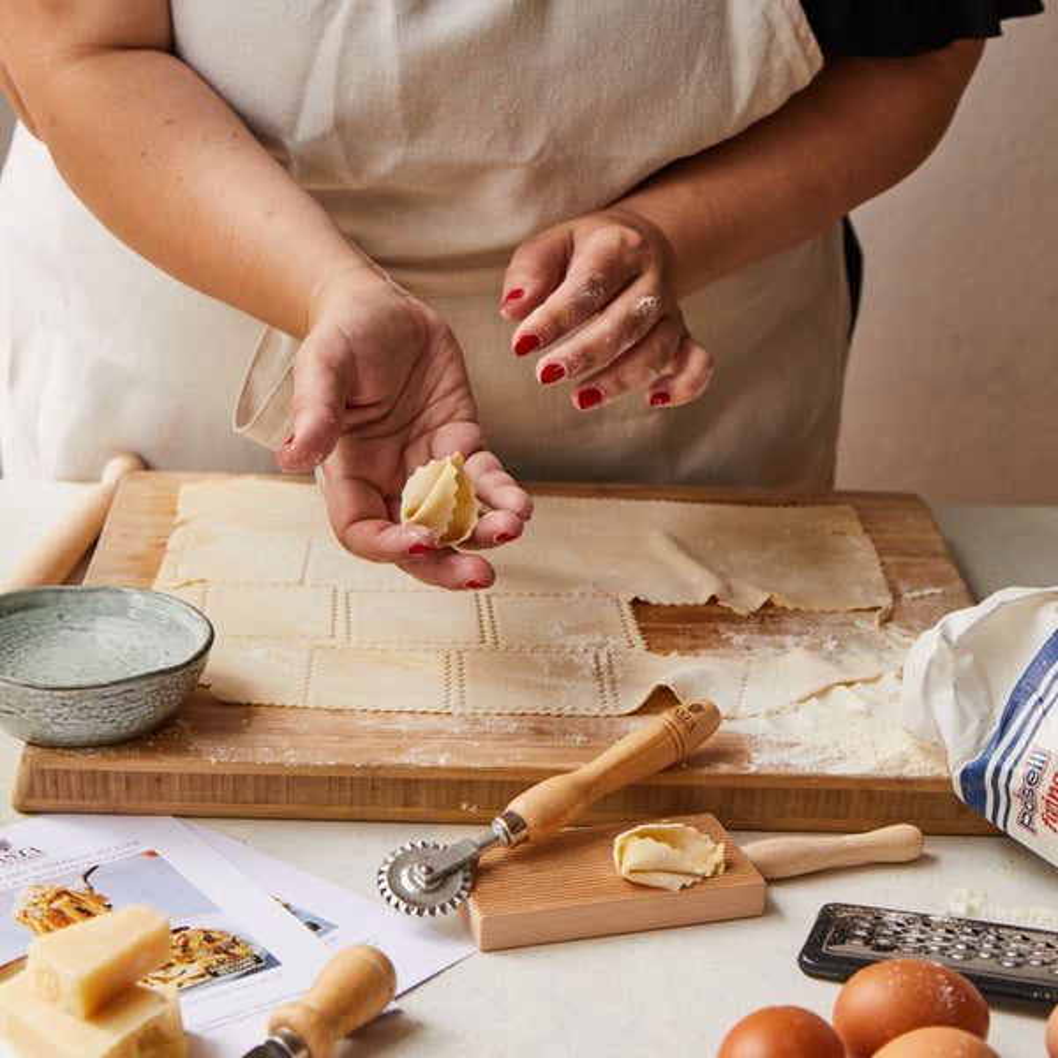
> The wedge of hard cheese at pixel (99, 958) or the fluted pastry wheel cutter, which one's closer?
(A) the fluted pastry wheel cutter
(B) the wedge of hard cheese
(B) the wedge of hard cheese
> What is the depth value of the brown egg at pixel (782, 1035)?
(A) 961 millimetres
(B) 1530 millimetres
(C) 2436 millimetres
(A) 961 millimetres
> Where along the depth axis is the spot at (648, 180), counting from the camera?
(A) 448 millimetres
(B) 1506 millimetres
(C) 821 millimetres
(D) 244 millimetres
(B) 1506 millimetres
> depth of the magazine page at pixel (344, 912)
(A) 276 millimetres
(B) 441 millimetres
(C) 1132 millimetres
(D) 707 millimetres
(C) 1132 millimetres
